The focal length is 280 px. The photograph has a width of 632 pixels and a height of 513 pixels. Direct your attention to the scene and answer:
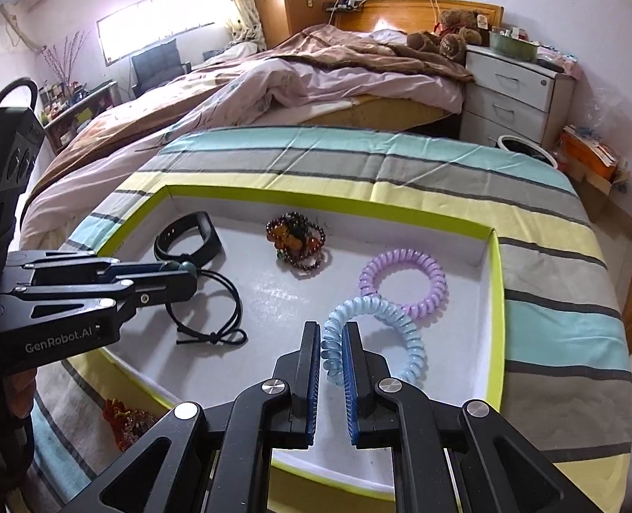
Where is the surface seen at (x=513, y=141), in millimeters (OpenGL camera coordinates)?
(734, 434, -805)

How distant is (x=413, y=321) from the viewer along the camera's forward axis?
0.490 feet

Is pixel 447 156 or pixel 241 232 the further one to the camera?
pixel 447 156

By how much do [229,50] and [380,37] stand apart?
1498 millimetres

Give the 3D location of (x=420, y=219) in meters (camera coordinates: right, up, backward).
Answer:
(0.065, 0.024, -0.168)

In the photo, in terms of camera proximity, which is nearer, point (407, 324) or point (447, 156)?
point (407, 324)

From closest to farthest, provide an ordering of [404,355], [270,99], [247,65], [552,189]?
[404,355], [552,189], [270,99], [247,65]

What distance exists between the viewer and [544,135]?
2.434 ft

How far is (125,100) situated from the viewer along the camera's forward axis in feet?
6.153

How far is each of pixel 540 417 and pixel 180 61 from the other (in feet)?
9.722

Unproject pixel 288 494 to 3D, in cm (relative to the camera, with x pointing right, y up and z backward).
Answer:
(-1.4, -11.1, -9.7)

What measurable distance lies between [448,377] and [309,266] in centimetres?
10.8

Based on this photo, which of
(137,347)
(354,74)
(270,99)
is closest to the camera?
(137,347)

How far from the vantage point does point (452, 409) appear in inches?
2.59

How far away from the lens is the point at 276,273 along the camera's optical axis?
18.7cm

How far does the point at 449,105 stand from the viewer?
92.0cm

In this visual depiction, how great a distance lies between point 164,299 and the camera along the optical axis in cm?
14.3

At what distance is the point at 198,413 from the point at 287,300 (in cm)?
11.1

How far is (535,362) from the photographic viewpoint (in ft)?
0.381

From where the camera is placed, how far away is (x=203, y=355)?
0.151 metres

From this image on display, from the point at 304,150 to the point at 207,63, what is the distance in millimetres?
2540

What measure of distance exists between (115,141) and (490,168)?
0.908 meters

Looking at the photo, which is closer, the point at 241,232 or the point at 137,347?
the point at 137,347
